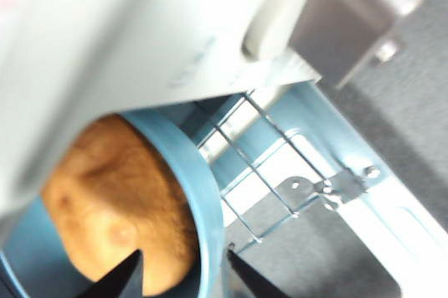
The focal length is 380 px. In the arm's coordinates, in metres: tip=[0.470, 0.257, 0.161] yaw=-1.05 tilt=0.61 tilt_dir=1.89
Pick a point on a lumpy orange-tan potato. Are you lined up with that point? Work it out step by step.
Lumpy orange-tan potato: at (114, 198)
Spot straight below the gripper: (194, 253)
Error right in the image ≈ -0.036 m
Error up in the image ≈ 0.015 m
Image right, in the arm's axes = (cos(yaw), sin(yaw)) = (cos(-1.05), sin(-1.05)) = (0.498, -0.867)
Image up, in the arm's axes = (-sin(yaw), cos(yaw)) = (0.867, 0.498)
Move = error right × image right + error up × image up = -0.036 × (0.498, -0.867) + 0.015 × (0.867, 0.498) = (-0.005, 0.039) m
New position = tip + move = (0.470, 0.257) + (-0.005, 0.039) = (0.465, 0.296) m
Length of the move = √((-0.005)² + 0.039²) = 0.039 m
Lined up (within 0.02 m)? 0.039 ≥ 0.02, so no
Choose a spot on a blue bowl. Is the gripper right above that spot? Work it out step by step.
Blue bowl: at (43, 274)
Spot straight below the gripper: (194, 253)
Error right in the image ≈ -0.093 m
Error up in the image ≈ -0.038 m
Image right, in the arm's axes = (cos(yaw), sin(yaw)) = (cos(-1.05), sin(-1.05)) = (0.498, -0.867)
Image up, in the arm's axes = (-sin(yaw), cos(yaw)) = (0.867, 0.498)
Move = error right × image right + error up × image up = -0.093 × (0.498, -0.867) + (-0.038) × (0.867, 0.498) = (-0.079, 0.062) m
New position = tip + move = (0.470, 0.257) + (-0.079, 0.062) = (0.391, 0.319) m
Length of the move = √((-0.079)² + 0.062²) = 0.100 m
Lined up (within 0.02 m)? 0.100 ≥ 0.02, so no
